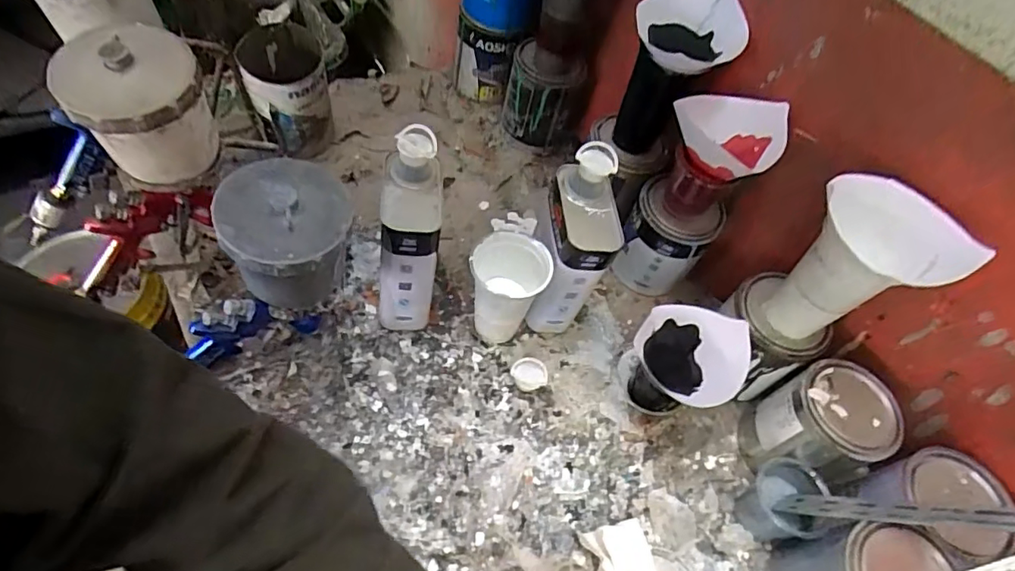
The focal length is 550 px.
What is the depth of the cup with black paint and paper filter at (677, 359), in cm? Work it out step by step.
Edges: (619, 363), (751, 362)
Real size ≈ 14.9 cm
Size in pixels = sqrt((751 - 619)^2 + (363 - 362)^2) = 132 px
Distance from the camera = focal length * real size / size in pixels = 550 * 14.9 / 132 = 62.1 cm
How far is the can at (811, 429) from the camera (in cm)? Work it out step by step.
Edges: (739, 420), (904, 420)
Real size ≈ 18.2 cm
Size in pixels = 904 - 739 = 165 px
Distance from the camera = focal length * real size / size in pixels = 550 * 18.2 / 165 = 60.7 cm
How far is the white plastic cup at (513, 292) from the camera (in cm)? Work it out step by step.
Edges: (505, 231), (505, 342)
Real size ≈ 12.7 cm
Size in pixels = 342 - 231 = 111 px
Distance from the camera = focal length * real size / size in pixels = 550 * 12.7 / 111 = 62.9 cm
